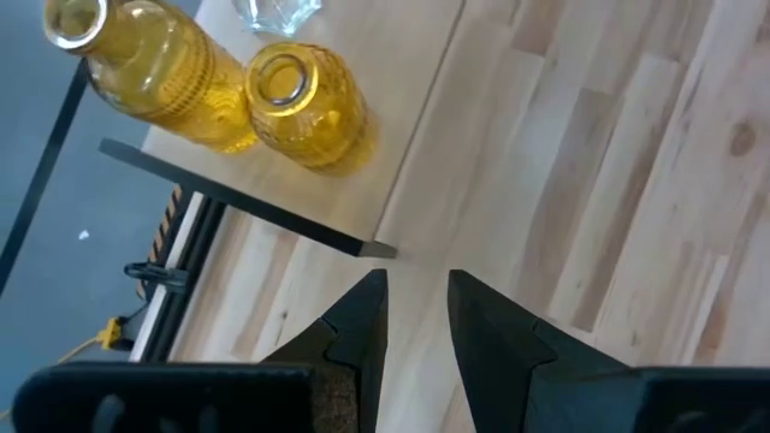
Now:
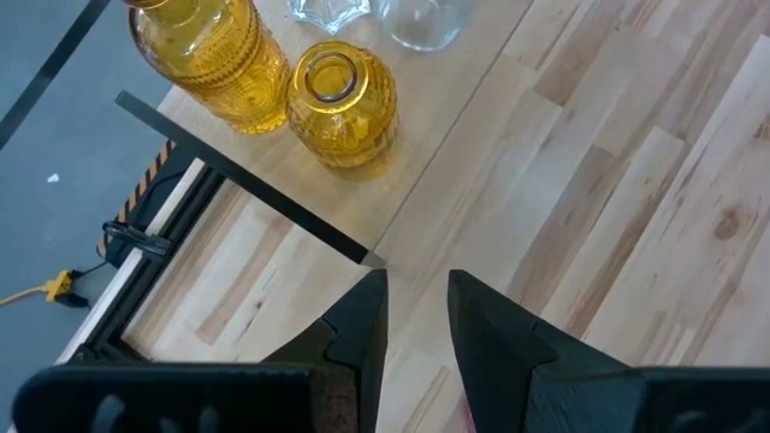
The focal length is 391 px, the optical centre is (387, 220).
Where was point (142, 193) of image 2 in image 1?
[166, 231]
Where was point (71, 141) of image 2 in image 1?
[91, 197]
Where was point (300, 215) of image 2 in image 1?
[294, 222]
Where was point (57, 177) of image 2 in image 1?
[86, 233]
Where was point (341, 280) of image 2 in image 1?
[357, 276]
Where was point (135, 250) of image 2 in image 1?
[159, 286]
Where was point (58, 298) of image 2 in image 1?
[112, 345]
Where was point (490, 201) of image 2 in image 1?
[488, 167]
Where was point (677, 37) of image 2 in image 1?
out of view
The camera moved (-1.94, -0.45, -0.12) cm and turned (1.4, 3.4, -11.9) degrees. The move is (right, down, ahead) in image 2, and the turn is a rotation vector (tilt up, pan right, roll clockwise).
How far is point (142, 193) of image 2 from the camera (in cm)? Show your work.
In image 1: (166, 231)
Lens distortion: small
Without the rotation = (166, 231) rotated by (-1.4, -3.4, 11.9) degrees = (136, 191)
Parallax in x = 136 - 142 = -6 px, too small to triangulate
Depth ≈ 132.5 cm
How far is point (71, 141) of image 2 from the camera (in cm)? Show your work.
In image 1: (91, 197)
Lens distortion: small
Without the rotation = (91, 197) rotated by (-1.4, -3.4, 11.9) degrees = (65, 140)
Parallax in x = 65 - 71 = -6 px, too small to triangulate
Depth ≈ 138.8 cm
